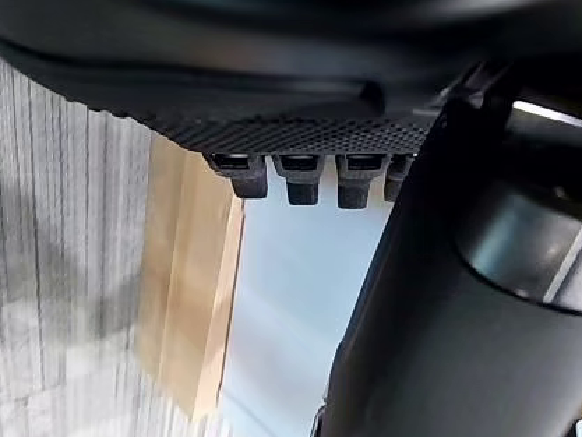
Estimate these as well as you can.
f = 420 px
I want to know how far the spot at (345, 394) is from the camera.

7.2 cm or so.

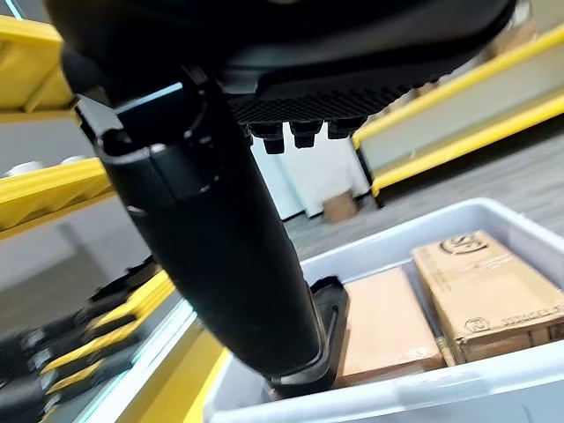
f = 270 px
I want to know how far the spot at (340, 91) is from the camera.

6.0 cm or so.

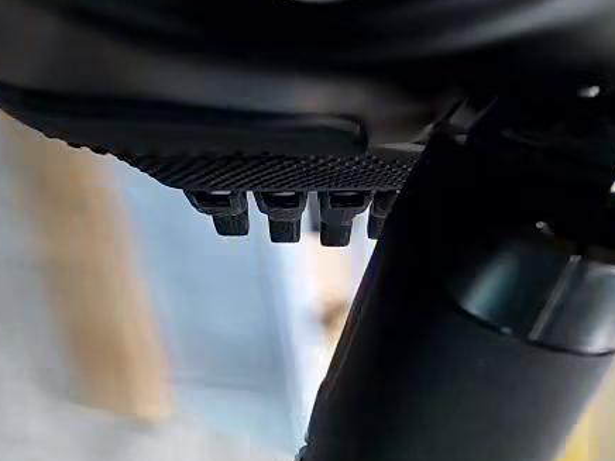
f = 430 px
I want to know how far the spot at (555, 62) is from the camera.

4.8 cm or so.

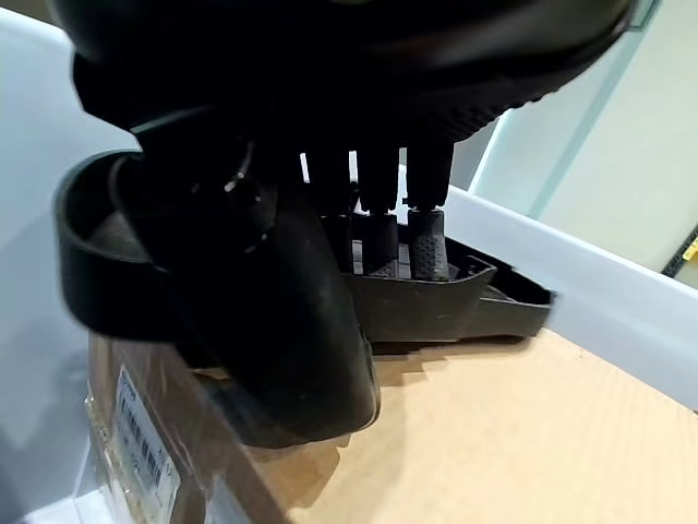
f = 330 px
I want to know how far the spot at (61, 216) is from the camera.

6.6 cm or so.

